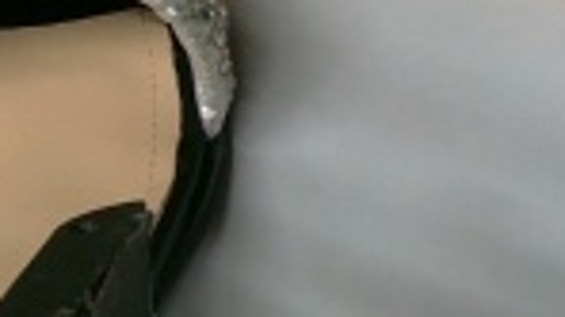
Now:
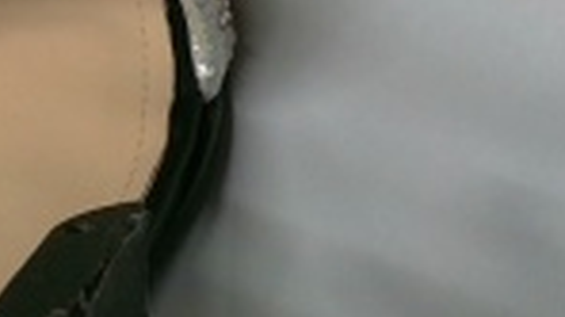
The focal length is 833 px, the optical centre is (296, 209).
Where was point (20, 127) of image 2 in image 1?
[44, 162]
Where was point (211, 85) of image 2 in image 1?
[214, 125]
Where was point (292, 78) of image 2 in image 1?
[285, 117]
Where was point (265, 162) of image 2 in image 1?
[261, 192]
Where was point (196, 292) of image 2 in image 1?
[199, 308]
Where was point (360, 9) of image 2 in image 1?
[346, 56]
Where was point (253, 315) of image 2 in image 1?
out of view
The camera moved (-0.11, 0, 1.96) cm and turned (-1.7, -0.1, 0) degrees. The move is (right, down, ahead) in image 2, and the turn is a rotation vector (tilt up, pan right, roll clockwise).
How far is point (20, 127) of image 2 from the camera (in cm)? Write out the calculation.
Match in image 1: (44, 162)
Lens distortion: small
Without the rotation = (44, 162) rotated by (1.7, 0.1, 0) degrees = (45, 137)
Disparity in x = 45 − 20 = 25 px
Pixels from centre = 45 − 296 = -251 px
Depth = (focal length × move right − pixels from centre × move ahead) / disparity = (833 × (-0.11) − (-251) × 1.96) / 25 = (-91.63 − (-491.96)) / 25 = 400.33 / 25 = 16.0 cm
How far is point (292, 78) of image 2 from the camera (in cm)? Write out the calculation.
Match in image 1: (285, 117)
Lens distortion: small
Without the rotation = (285, 117) rotated by (1.7, 0.1, 0) degrees = (286, 92)
Disparity in y = 92 − 78 = 14 px
Pixels from centre = 92 − 209 = -117 px
Depth = (focal length × move down − pixels from centre × move ahead) / disparity = (833 × 0 − (-117) × 1.96) / 14 = (0 − (-229.32)) / 14 = 229.32 / 14 = 16.4 cm
